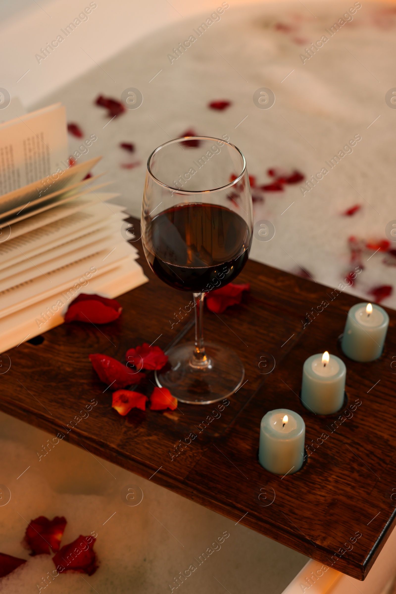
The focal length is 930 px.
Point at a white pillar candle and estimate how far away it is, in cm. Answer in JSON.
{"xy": [323, 383], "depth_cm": 75.2}
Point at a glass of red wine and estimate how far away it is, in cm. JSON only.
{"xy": [198, 250], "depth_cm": 70.9}
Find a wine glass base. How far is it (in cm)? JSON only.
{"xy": [203, 377], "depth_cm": 81.1}
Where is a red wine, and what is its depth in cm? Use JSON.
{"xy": [196, 246], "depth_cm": 70.9}
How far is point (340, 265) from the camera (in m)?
1.074
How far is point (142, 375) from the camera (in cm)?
80.2
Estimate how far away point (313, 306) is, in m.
0.858
